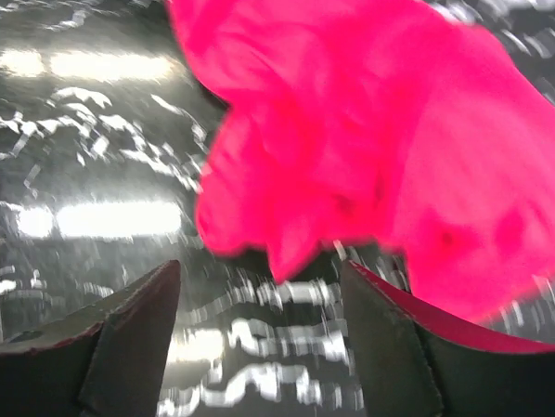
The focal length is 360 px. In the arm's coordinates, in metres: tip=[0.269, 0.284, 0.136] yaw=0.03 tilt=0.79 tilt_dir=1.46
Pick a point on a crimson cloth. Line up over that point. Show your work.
Crimson cloth: at (383, 123)
Spot straight below the gripper: (238, 237)
Error right in the image: about 0.097 m
Error up in the image: about 0.077 m
Image right, in the arm's axes = (cos(yaw), sin(yaw)) = (cos(0.03), sin(0.03)) = (1.000, 0.030)
Image up, in the arm's axes = (-sin(yaw), cos(yaw)) = (-0.030, 1.000)
Move = error right * image right + error up * image up = 0.097 * (1.000, 0.030) + 0.077 * (-0.030, 1.000) = (0.095, 0.080) m
Target = tip + move = (0.269, 0.284) + (0.095, 0.080) = (0.364, 0.364) m
Length of the move = sqrt(0.095^2 + 0.080^2) = 0.124 m
Lined up already (within 0.02 m)? 0.124 >= 0.02, so no
